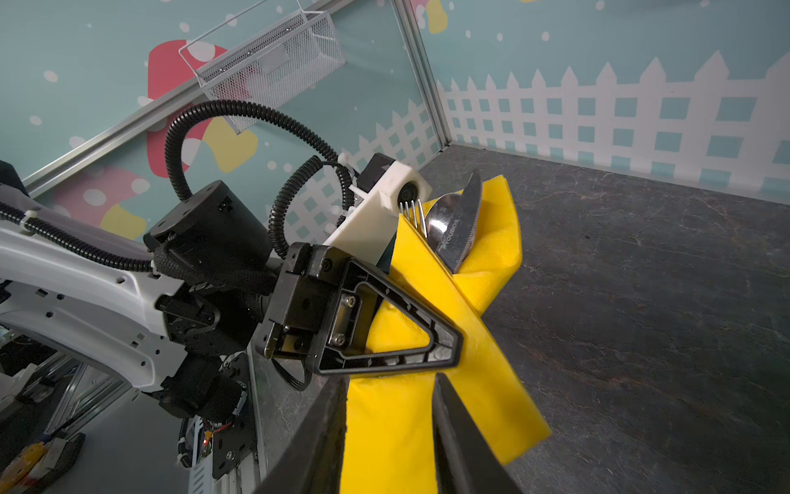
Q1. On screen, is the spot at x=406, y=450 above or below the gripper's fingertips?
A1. Below.

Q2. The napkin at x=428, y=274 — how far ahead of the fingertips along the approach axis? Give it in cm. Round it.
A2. 7

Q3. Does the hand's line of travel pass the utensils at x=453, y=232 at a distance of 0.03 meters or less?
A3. No.

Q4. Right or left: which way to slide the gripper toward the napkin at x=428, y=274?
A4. right

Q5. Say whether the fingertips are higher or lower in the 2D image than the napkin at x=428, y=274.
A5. Lower.

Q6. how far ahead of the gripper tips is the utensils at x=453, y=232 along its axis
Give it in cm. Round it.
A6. 8

